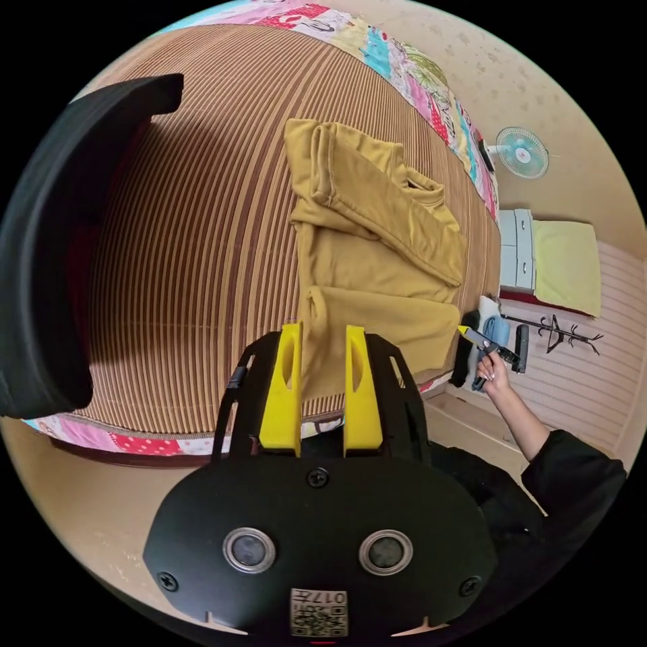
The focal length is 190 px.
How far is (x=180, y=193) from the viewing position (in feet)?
0.524

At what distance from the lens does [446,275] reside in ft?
1.584

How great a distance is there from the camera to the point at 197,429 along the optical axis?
24.1 cm

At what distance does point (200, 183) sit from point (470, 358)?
1.036 m

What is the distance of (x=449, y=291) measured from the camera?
1.779 feet

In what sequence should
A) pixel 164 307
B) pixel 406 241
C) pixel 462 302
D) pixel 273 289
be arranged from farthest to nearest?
pixel 462 302, pixel 406 241, pixel 273 289, pixel 164 307

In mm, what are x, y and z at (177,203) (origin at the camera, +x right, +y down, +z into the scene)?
(-187, -160, 163)

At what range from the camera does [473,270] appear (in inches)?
25.93

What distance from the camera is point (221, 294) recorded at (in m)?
0.230

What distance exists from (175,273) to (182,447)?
28.7cm

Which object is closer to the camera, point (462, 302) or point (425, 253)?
point (425, 253)

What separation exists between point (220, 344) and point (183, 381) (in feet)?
0.262

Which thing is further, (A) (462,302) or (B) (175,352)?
(A) (462,302)

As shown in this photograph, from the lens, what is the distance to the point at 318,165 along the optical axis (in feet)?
0.657

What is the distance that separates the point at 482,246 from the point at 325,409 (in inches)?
40.79

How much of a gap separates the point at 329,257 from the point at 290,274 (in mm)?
69

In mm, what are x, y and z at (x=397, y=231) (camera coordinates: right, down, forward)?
(150, -205, 346)

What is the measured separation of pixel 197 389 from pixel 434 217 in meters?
0.653

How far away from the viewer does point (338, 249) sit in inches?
11.76

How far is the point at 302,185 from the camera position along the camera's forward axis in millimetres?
217

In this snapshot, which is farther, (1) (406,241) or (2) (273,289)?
(1) (406,241)

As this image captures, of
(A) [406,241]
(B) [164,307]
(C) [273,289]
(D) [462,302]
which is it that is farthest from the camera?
(D) [462,302]

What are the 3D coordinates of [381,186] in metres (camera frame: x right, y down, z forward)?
(0.112, -0.283, 0.300)
